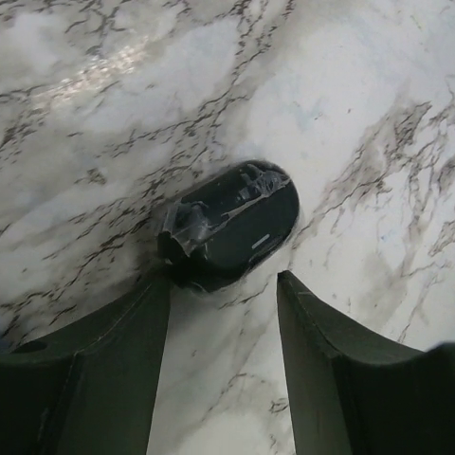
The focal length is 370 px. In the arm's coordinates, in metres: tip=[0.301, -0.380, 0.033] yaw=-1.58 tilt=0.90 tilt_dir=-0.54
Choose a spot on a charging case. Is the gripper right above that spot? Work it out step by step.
Charging case: pixel (234, 226)
Spot straight below the gripper: (222, 278)
Offset right in the image ≈ -0.003 m
Offset up in the image ≈ 0.022 m
Image right, in the arm's axes = (cos(yaw), sin(yaw)) = (cos(-1.58), sin(-1.58)) = (-0.009, -1.000)
Image up, in the arm's axes = (-sin(yaw), cos(yaw)) = (1.000, -0.009)
Move = offset right × image right + offset up × image up = -0.003 × (-0.009, -1.000) + 0.022 × (1.000, -0.009) = (0.022, 0.003) m
Goal = tip + move = (0.301, -0.380) + (0.022, 0.003) = (0.323, -0.377) m
Distance to move = √(0.022² + 0.003²) = 0.022 m
Lined up (within 0.02 m)? 0.022 ≥ 0.02, so no
